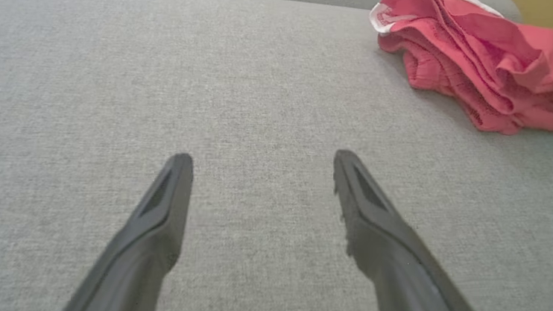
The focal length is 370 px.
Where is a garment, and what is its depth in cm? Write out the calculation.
Position in the image: (495, 62)
Opposite edges: (471, 118), (515, 23)
Size in the image = √((515 − 471)² + (118 − 23)²) = 105 px
Actual size ≈ 7.3 cm
Distance from the camera = focal length × actual size / size in the image = 370 × 7.3 / 105 = 25.7 cm
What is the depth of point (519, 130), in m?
0.269
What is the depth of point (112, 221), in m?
0.171
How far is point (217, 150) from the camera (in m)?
0.212
